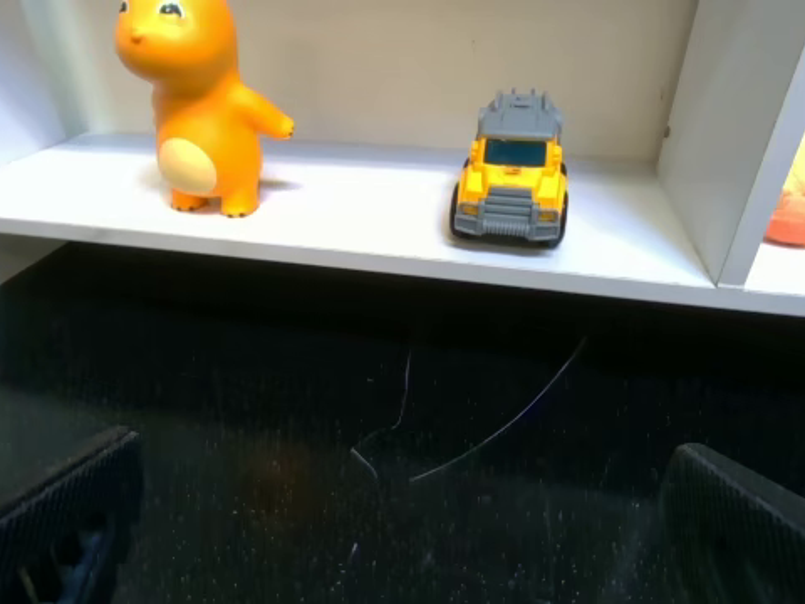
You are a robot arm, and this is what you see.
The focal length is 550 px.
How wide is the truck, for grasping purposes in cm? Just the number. 5.3
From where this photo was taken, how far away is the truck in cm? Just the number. 28.0
